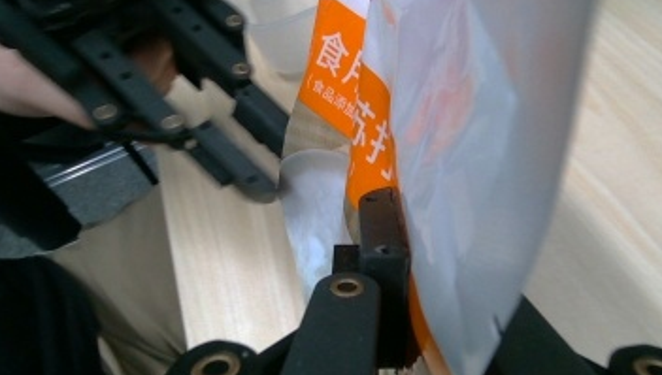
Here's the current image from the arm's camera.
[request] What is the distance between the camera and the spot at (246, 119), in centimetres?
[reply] 17.6 cm
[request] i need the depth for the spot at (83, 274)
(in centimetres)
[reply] 35.9 cm
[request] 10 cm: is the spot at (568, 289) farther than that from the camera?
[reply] yep
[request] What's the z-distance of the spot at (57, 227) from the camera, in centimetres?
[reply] 50.5 cm
